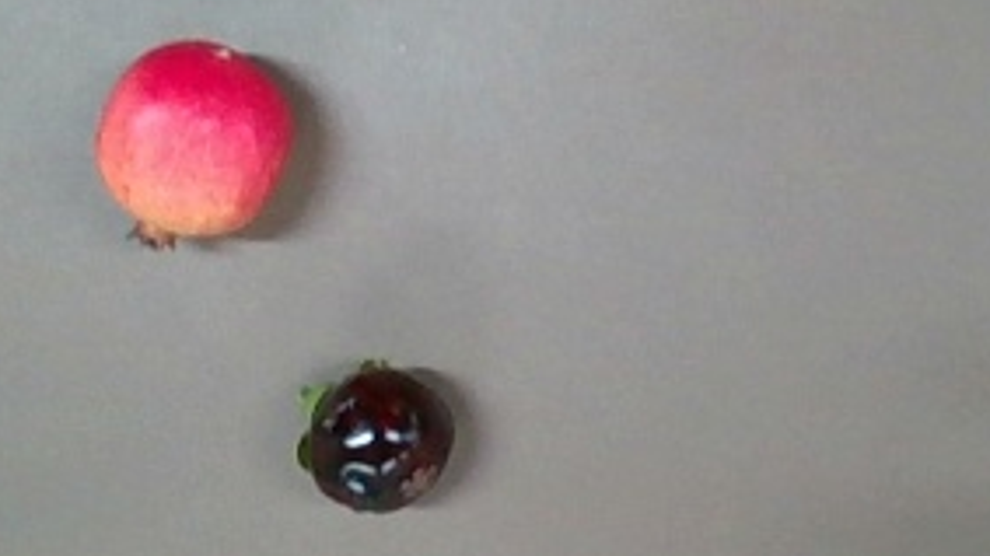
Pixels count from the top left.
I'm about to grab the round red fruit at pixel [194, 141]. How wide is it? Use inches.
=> About 3.0 in.
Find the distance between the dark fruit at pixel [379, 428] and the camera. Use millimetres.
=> Close to 549 mm.
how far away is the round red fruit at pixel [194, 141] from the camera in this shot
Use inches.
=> Estimated at 20.6 in.
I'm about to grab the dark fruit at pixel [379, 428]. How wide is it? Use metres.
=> It's about 0.059 m across.
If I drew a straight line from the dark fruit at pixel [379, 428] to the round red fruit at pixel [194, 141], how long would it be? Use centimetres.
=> Around 13.4 cm, point to point.
